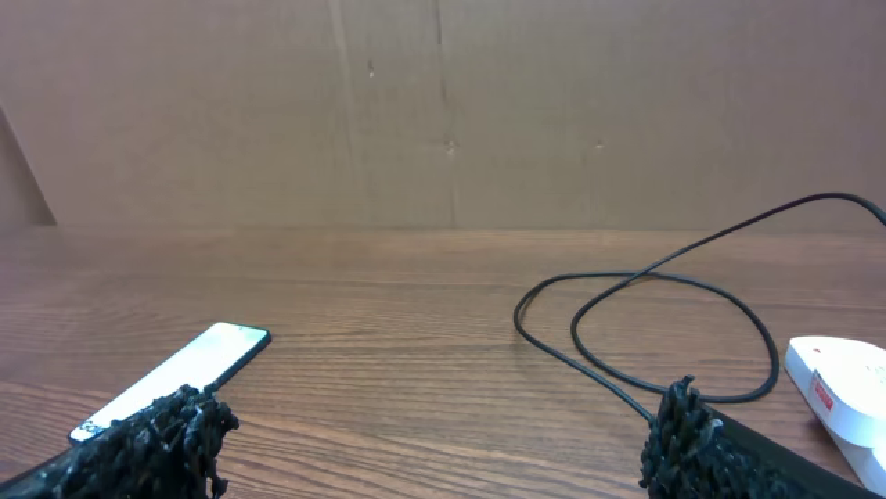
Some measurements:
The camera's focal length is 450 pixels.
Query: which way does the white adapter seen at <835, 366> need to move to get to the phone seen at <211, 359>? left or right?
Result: left
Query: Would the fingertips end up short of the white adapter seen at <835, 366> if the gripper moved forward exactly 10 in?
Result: No
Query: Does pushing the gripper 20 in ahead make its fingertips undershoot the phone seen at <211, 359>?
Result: No
